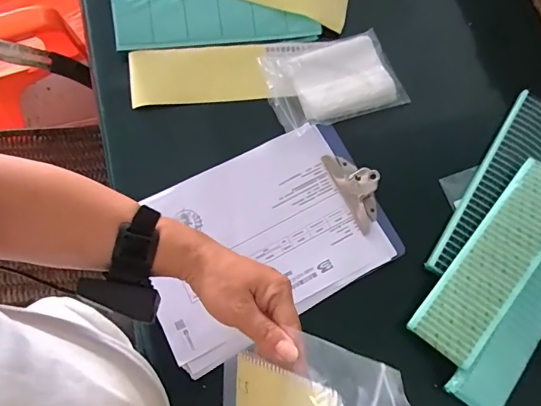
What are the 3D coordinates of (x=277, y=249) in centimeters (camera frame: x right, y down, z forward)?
(0.9, 6.1, 58.4)

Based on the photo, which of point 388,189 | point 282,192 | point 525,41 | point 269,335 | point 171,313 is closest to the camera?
point 269,335

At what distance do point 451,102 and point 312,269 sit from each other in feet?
1.907

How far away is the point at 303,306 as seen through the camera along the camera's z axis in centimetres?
56.4

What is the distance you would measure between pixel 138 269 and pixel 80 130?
0.712 metres

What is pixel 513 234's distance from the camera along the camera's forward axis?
572 millimetres

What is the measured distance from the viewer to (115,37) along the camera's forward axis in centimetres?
63.4

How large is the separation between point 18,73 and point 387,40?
827 millimetres

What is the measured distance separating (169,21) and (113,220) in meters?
0.375

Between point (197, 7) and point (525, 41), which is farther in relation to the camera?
point (525, 41)

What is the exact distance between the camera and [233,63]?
640mm

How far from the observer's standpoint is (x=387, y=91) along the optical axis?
0.633m

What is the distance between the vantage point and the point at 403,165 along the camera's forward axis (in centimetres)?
103.2

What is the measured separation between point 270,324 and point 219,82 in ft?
1.257

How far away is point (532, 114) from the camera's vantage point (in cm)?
64.3

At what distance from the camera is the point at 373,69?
0.642 m

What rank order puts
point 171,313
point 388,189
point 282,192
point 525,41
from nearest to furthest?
1. point 171,313
2. point 282,192
3. point 525,41
4. point 388,189

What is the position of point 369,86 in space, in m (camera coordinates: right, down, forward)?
(0.141, -0.165, 0.637)

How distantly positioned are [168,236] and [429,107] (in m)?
0.752

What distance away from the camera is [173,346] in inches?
21.18

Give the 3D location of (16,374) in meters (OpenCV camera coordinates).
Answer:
(-0.137, 0.093, 0.242)

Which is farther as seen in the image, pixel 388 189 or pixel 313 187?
pixel 388 189

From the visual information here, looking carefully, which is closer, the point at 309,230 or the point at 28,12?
the point at 309,230
